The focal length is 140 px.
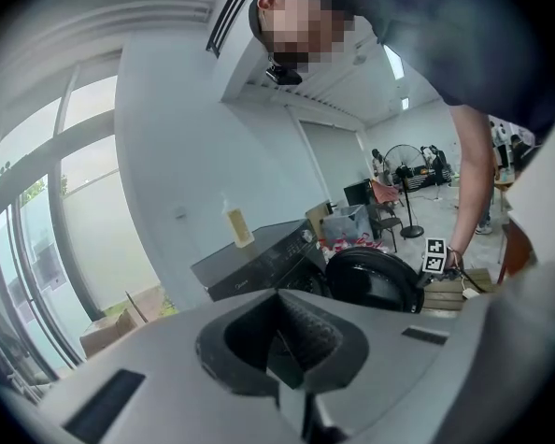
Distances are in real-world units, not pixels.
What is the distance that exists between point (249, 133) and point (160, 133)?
3.218 ft

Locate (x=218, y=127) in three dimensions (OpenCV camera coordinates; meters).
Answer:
(-0.650, -1.039, 1.301)

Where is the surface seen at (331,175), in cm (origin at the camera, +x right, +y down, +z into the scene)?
(102.5, -88.7, 251.2)

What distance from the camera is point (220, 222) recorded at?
1257 millimetres

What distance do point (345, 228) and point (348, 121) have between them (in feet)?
11.68

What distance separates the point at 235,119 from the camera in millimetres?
1430

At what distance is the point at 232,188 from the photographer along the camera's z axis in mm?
1356

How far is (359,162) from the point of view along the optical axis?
11.875ft

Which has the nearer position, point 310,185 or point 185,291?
point 185,291

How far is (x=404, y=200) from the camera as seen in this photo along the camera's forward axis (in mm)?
3346

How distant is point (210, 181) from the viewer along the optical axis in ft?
4.05

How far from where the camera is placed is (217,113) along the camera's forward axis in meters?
1.30

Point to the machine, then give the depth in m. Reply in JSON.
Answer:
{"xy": [256, 257], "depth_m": 0.524}

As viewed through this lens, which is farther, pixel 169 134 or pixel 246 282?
pixel 169 134

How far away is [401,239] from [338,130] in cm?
301.1

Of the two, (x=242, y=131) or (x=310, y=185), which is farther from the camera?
(x=310, y=185)

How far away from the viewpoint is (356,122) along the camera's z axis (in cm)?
363.6

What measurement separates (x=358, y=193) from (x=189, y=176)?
2.60 m
